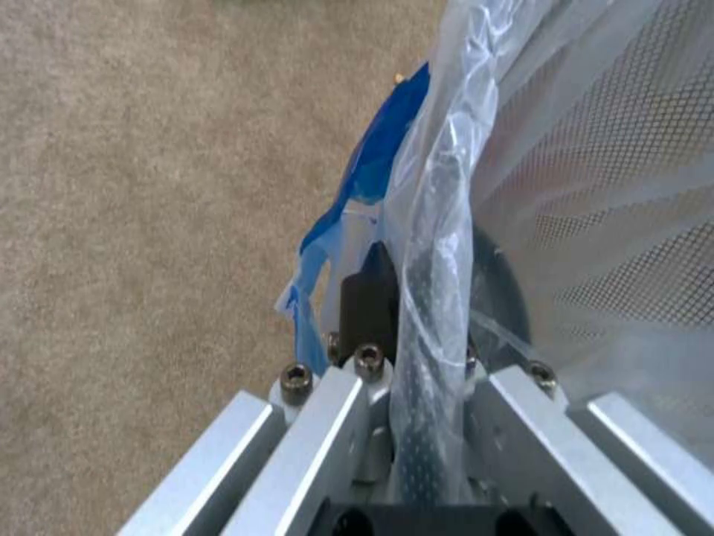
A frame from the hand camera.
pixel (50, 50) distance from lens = 40.0 centimeters
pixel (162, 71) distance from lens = 43.4 centimeters
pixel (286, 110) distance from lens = 47.4 centimeters
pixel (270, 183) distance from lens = 44.4 centimeters
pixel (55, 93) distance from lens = 39.1 centimeters
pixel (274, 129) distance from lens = 46.3 centimeters
